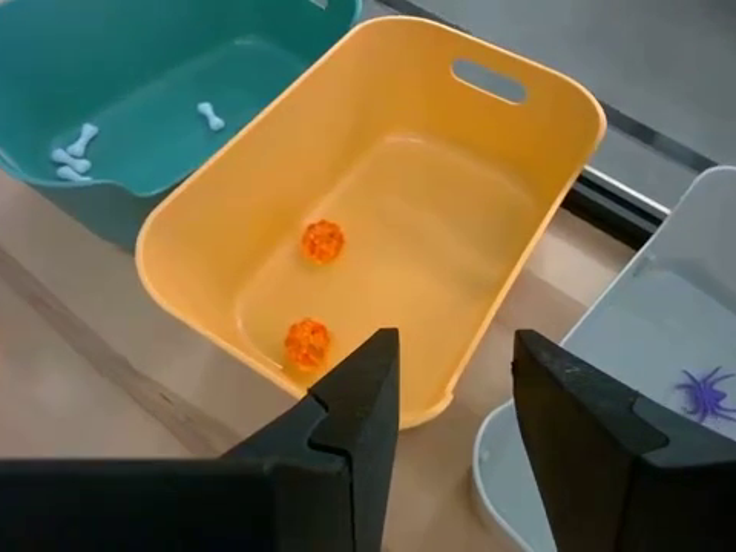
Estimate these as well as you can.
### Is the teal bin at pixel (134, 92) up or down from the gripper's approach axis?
In the end effector's frame, pointing straight at the teal bin at pixel (134, 92) requires the gripper to move up.

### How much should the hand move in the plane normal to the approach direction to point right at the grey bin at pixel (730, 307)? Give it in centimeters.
Move the gripper 16.2 cm to the right and 5.9 cm down.

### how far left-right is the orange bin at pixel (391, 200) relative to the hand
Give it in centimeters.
Looks like 2.7 cm to the left.

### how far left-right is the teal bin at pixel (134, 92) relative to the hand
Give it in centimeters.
Looks like 20.6 cm to the left.

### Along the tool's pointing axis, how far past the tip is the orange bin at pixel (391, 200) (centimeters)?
Roughly 20.4 cm ahead of the tips.

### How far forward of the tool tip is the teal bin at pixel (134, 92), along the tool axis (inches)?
Around 10.4 in to go.

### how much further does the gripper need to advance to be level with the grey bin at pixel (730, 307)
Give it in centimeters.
Roughly 15.5 cm ahead of the tips.

